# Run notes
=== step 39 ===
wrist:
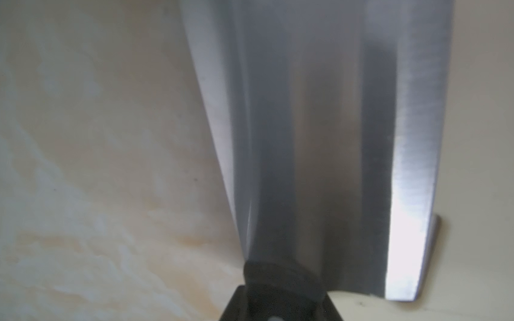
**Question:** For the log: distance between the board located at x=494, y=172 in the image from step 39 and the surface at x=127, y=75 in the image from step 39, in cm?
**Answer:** 12.0 centimetres.

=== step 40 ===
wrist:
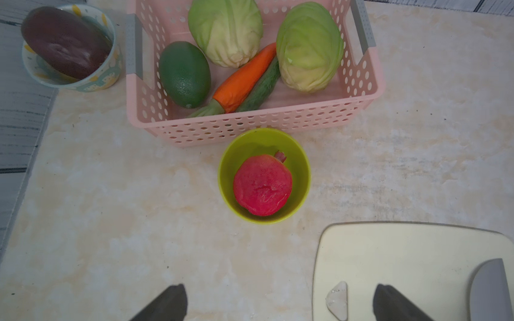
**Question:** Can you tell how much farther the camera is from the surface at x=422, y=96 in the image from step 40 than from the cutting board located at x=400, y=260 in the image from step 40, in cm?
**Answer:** 6.2 centimetres.

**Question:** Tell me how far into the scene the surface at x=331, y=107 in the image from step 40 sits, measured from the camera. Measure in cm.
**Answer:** 23.9 centimetres.

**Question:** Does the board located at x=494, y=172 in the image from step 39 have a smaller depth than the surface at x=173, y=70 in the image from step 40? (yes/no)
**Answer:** Yes.

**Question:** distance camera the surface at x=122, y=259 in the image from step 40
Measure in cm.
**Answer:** 26.9 centimetres.

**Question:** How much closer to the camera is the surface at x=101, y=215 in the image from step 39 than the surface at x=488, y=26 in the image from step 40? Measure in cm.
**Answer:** 23.6 centimetres.

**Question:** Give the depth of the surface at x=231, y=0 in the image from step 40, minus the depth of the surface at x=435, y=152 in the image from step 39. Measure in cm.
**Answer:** 20.5 centimetres.

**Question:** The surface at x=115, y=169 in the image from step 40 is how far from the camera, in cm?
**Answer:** 30.1 centimetres.

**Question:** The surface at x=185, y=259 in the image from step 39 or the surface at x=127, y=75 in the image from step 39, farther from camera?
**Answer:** The surface at x=185, y=259 in the image from step 39.

